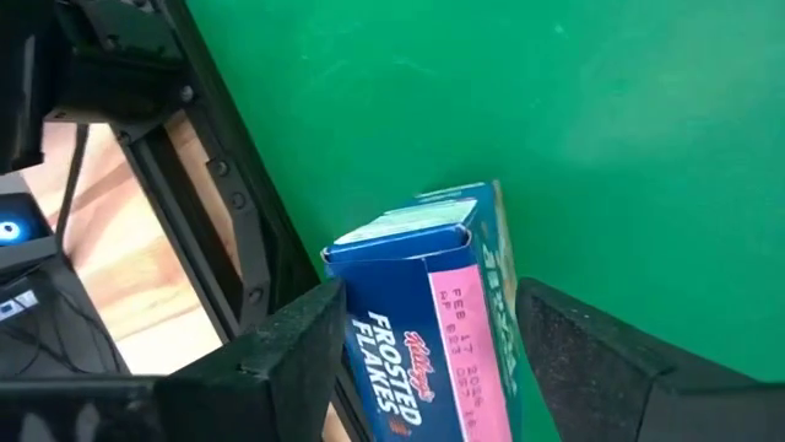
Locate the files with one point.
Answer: files not found
Give the pixel coordinates of a dark blue cereal box.
Answer: <411, 263>
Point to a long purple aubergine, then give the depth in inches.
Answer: can't see any long purple aubergine
